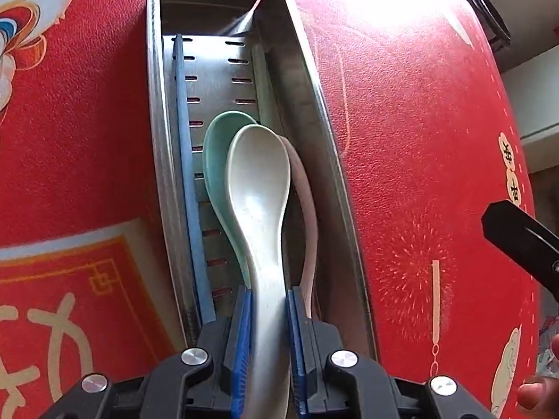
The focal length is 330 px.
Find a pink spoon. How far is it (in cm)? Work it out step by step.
Position in the image: (309, 224)
Edges: (292, 146), (314, 291)
Apparent span = sqrt((314 - 292)^2 + (291 - 146)^2) = 147 px
True span ≈ 8.0 cm
Distance from the camera = focal length * true span / apparent span = 330 * 8.0 / 147 = 18.0 cm
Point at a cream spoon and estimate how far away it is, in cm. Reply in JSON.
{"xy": [260, 187], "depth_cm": 13.8}
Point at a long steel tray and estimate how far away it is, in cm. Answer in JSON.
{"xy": [156, 123], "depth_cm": 13.2}
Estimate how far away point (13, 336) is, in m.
0.12
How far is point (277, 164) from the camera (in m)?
0.15
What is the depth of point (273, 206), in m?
0.14
